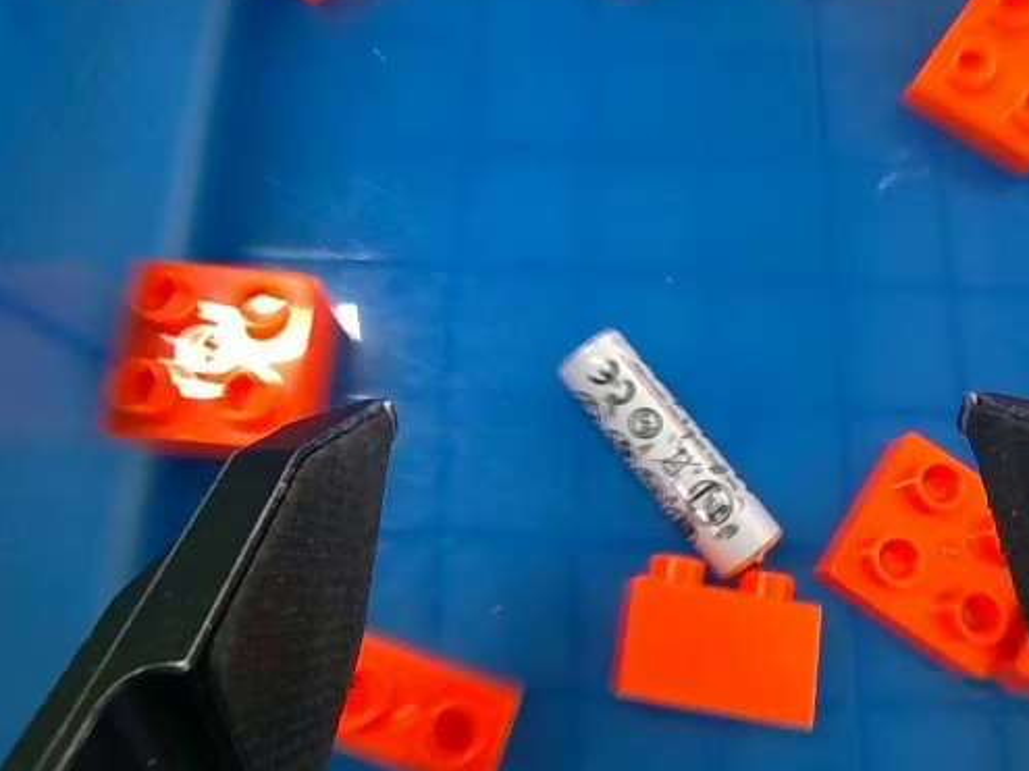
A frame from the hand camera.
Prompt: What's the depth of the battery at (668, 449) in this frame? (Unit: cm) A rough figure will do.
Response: 15

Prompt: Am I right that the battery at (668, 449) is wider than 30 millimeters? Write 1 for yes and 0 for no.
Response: 0

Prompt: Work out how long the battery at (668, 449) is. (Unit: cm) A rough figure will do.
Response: 5

